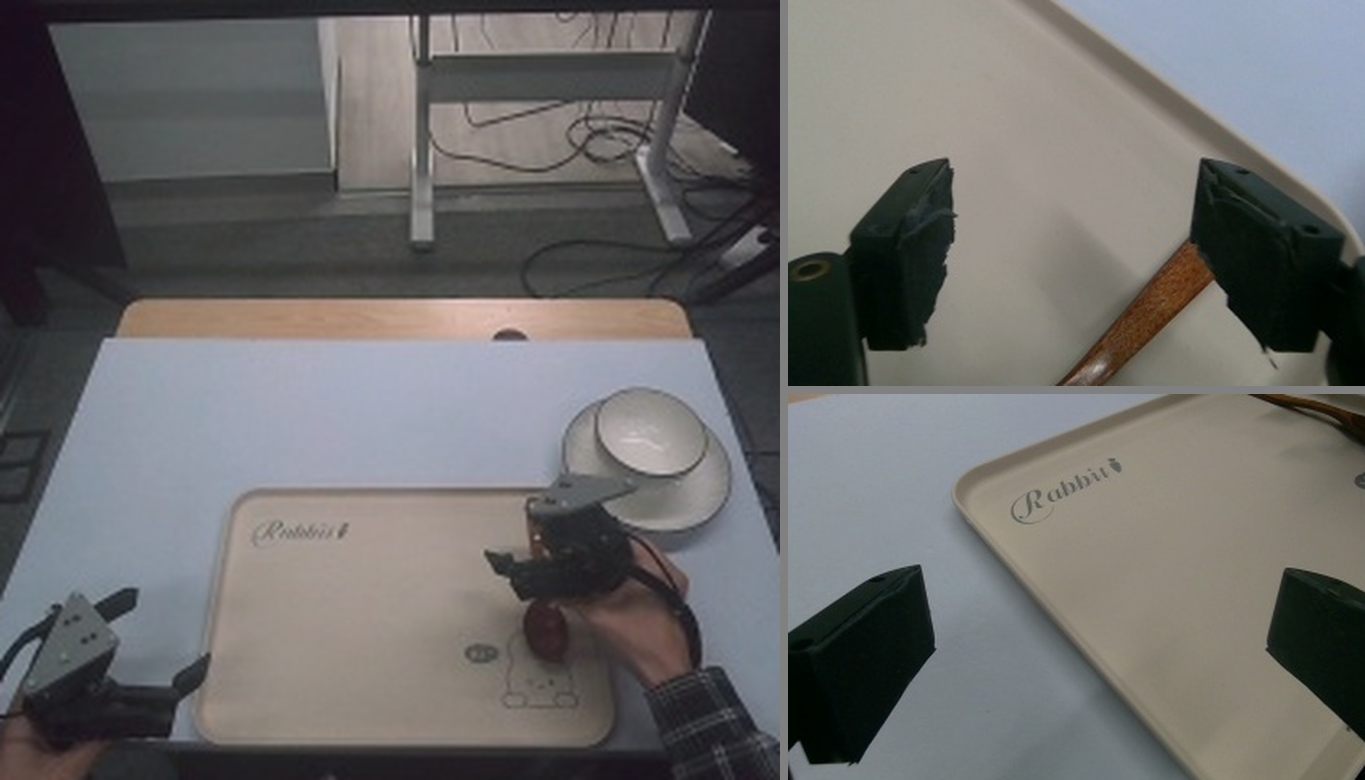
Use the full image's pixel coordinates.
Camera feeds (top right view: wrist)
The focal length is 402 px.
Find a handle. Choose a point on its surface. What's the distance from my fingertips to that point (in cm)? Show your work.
Where the fingertips would meet: pixel (1071, 187), depth ~ 11.2 cm
Handle: pixel (1139, 318), depth ~ 13.1 cm
Ahead = object depth - fingertip depth = 13.1 - 11.2 = 1.9 cm
Right of the fingertips ~ 2.4 cm
Down from the fingertips ~ 4.4 cm
Total distance = sqrt(ahead**2 + right**2 + down**2) = sqrt(1.9**2 + 2.4**2 + 4.4**2) = 5.4 cm
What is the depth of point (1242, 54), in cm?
19.8
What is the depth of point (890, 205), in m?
0.076
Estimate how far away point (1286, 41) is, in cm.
20.3
